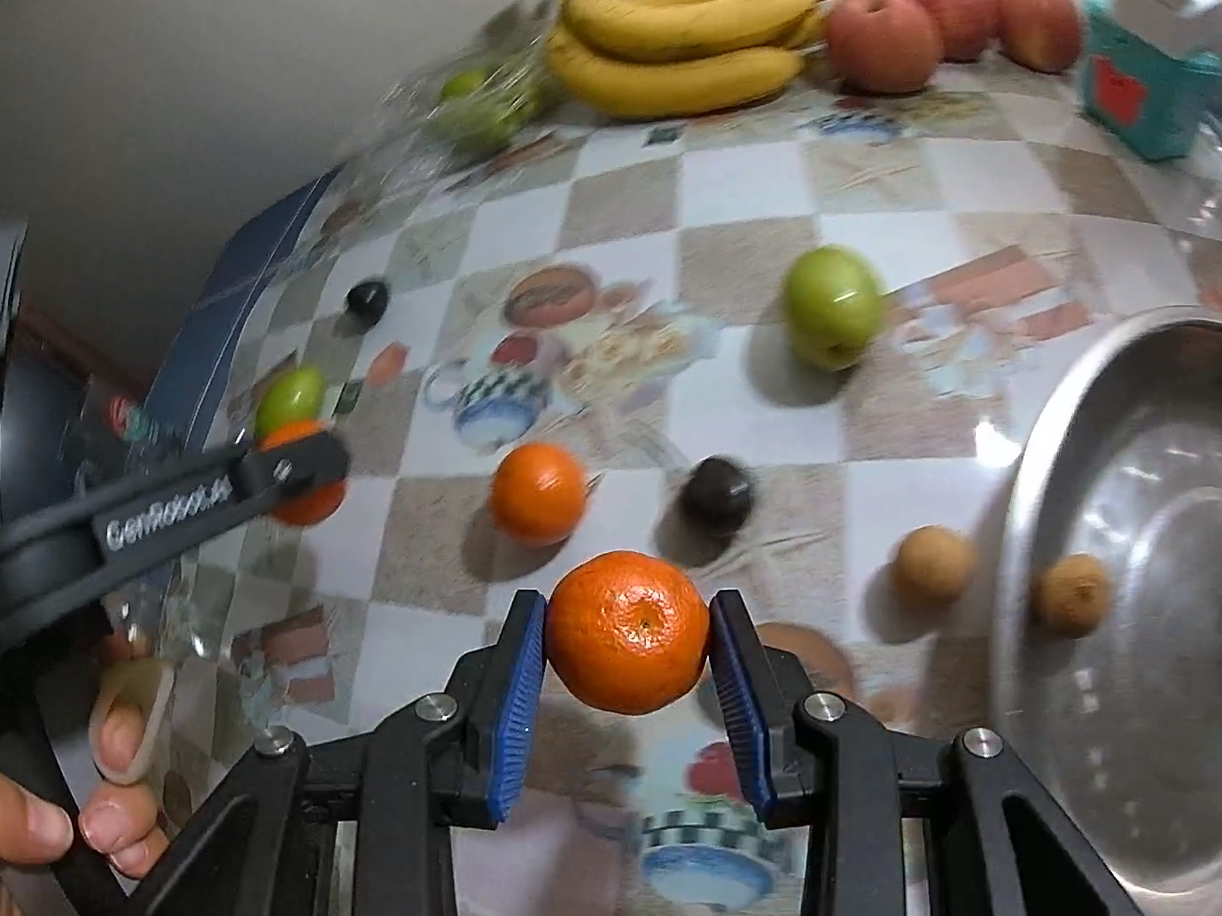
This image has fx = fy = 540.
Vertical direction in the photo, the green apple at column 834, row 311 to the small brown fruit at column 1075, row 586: down.
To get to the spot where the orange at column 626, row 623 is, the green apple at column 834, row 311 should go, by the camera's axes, 70 mm left, 83 mm down and 62 mm back.
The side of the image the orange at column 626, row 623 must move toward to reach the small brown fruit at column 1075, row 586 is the right.
